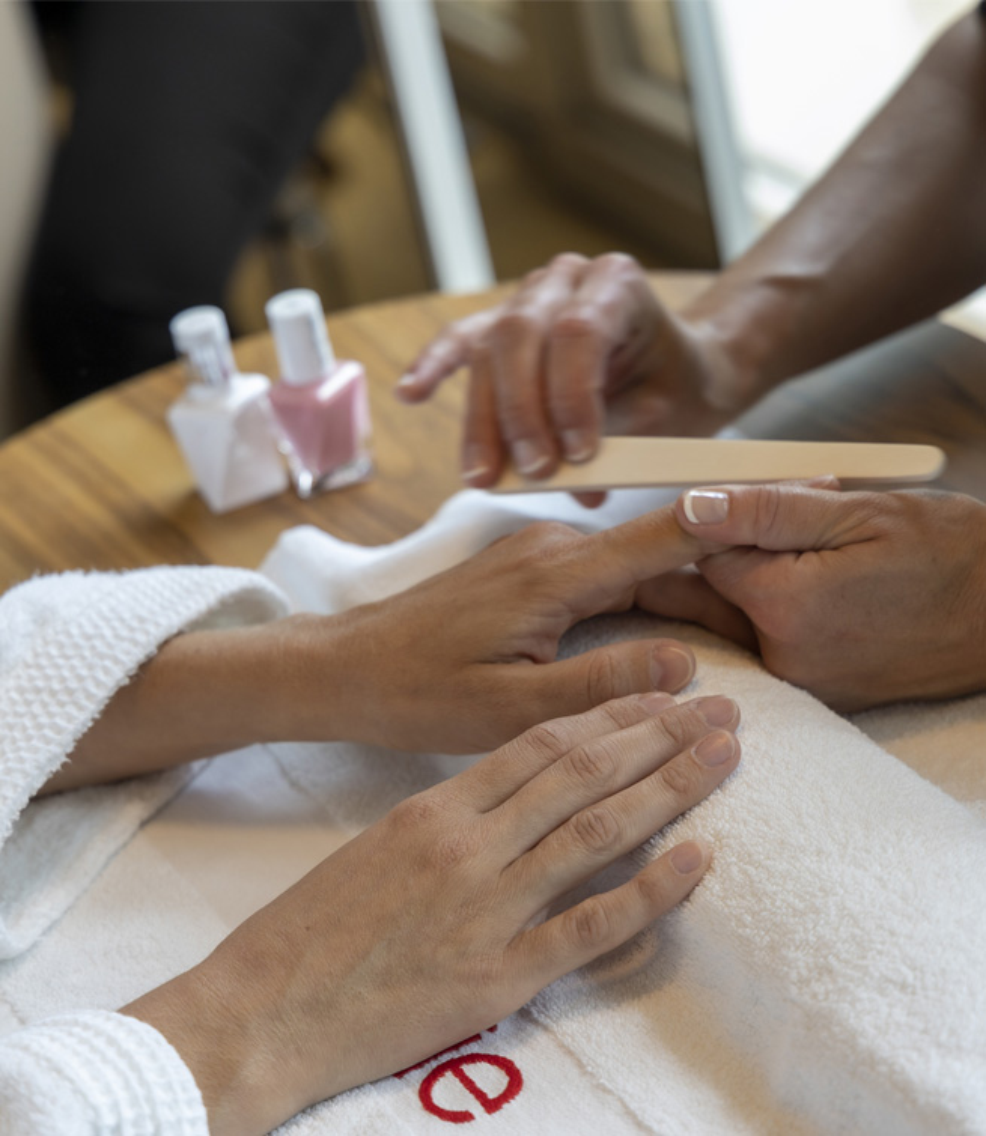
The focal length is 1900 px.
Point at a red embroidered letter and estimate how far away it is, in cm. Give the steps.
Position in the image: (470, 1087)
Edge pixels: (420, 1097), (521, 1076)
Size in the image = sqrt((521 - 420)**2 + (1097 - 1076)**2) = 103 px
Physical size ~ 2.8 cm
Distance from the camera = focal length * physical size / size in the image = 1900 * 2.8 / 103 = 51.7 cm
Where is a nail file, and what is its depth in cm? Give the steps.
Position in the image: (730, 465)
Edge pixels: (500, 479), (943, 456)
Size in the image = sqrt((943 - 500)**2 + (479 - 456)**2) = 444 px
Physical size ~ 14.1 cm
Distance from the camera = focal length * physical size / size in the image = 1900 * 14.1 / 444 = 60.3 cm
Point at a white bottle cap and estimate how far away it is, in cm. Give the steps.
Position in the image: (300, 336)
Edge pixels: (291, 291), (310, 381)
Size in the image = sqrt((310 - 291)**2 + (381 - 291)**2) = 92 px
Physical size ~ 3.4 cm
Distance from the camera = focal length * physical size / size in the image = 1900 * 3.4 / 92 = 70.2 cm
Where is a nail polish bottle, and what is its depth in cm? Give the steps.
Position in the image: (223, 417)
Edge pixels: (193, 307), (247, 503)
Size in the image = sqrt((247 - 193)**2 + (503 - 307)**2) = 203 px
Physical size ~ 7.8 cm
Distance from the camera = focal length * physical size / size in the image = 1900 * 7.8 / 203 = 73.0 cm
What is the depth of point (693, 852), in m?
0.519
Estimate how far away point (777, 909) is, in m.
0.508
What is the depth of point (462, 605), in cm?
58.9
